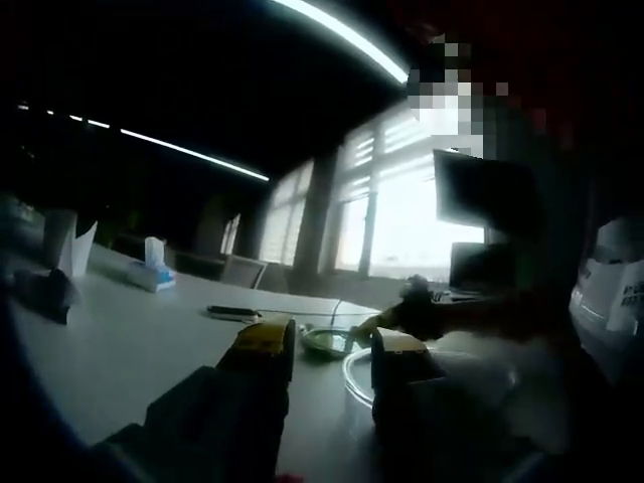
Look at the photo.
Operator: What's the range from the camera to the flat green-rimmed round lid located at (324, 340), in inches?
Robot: 15.5in
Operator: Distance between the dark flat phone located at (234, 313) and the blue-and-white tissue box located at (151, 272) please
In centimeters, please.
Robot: 23.7cm
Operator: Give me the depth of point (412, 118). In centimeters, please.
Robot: 183.2cm
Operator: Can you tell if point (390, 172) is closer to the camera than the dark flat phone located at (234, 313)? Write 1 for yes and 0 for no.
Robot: 0
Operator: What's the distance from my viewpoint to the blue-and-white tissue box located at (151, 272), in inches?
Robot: 14.8in
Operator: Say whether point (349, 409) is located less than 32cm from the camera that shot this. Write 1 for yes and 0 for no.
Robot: 1
